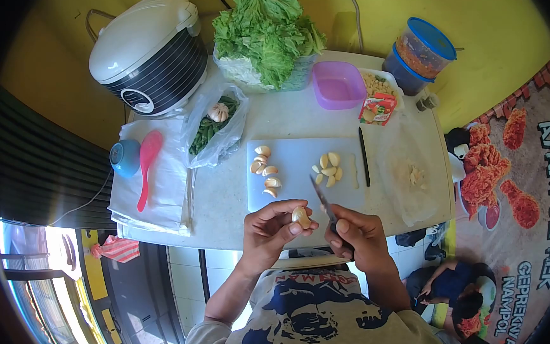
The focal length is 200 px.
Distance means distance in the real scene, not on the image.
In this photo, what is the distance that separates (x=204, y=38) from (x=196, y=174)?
13.01 inches

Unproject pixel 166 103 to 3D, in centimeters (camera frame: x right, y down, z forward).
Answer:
(-25.4, -15.7, 38.0)

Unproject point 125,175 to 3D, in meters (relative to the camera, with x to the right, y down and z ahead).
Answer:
(-0.392, 0.011, 0.400)

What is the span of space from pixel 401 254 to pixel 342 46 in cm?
150.2

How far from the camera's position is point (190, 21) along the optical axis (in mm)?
260

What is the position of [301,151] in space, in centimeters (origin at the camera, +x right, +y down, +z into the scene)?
(5.5, -4.2, 40.1)

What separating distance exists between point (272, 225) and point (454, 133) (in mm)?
1491

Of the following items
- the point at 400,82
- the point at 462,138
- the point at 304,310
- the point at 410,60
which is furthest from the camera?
the point at 462,138

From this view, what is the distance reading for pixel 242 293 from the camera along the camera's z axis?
0.957ft

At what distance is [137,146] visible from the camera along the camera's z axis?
0.404 m

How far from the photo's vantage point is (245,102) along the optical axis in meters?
0.396

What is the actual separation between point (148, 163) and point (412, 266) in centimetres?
169.1

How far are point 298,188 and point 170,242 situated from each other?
30.8 cm

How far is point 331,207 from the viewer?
0.736 ft

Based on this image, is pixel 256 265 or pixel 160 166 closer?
pixel 256 265

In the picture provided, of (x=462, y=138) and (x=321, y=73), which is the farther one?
(x=462, y=138)

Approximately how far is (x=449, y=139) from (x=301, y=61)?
135.5cm

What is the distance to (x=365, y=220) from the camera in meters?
0.229

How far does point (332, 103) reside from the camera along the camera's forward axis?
0.423 metres

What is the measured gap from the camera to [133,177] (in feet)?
1.295

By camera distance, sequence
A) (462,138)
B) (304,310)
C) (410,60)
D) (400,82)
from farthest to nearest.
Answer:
(462,138) → (400,82) → (410,60) → (304,310)

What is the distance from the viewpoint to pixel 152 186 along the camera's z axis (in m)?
0.388
